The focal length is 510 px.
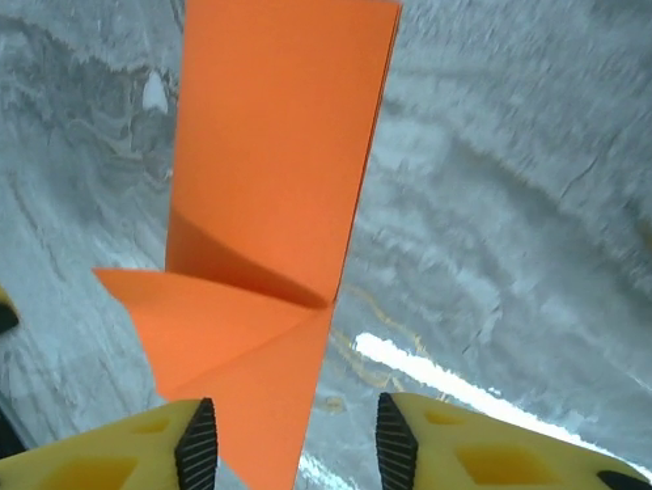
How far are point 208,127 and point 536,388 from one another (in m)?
0.14

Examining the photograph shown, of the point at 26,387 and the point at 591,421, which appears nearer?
the point at 591,421

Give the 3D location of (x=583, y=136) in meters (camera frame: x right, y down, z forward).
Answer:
(0.055, -0.023, 0.112)

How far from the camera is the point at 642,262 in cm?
10.9

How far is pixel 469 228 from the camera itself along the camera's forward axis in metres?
0.13

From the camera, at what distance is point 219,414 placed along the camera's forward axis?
220mm

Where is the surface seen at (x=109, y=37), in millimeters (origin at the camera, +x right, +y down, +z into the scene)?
(-107, -103, 242)

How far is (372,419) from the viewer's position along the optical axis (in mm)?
164

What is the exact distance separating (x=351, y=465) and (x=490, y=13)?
14.1 centimetres

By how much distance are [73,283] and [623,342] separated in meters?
0.30

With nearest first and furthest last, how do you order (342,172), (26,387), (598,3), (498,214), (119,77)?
(598,3) → (498,214) → (342,172) → (119,77) → (26,387)

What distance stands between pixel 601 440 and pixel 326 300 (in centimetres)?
8.3

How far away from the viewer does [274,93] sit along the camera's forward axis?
6.77 inches

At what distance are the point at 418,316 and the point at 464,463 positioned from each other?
0.251ft

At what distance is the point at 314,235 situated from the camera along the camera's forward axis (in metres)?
0.17

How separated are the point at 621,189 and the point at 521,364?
4.7 cm

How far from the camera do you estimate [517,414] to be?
0.13 m

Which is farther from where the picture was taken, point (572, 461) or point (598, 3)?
point (598, 3)

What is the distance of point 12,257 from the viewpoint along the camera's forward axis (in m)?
0.39

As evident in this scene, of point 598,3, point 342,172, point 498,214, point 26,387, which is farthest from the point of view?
point 26,387

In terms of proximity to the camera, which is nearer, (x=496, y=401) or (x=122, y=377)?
(x=496, y=401)

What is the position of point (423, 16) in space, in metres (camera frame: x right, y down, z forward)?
(0.025, -0.059, 0.132)

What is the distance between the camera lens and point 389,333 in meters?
0.15
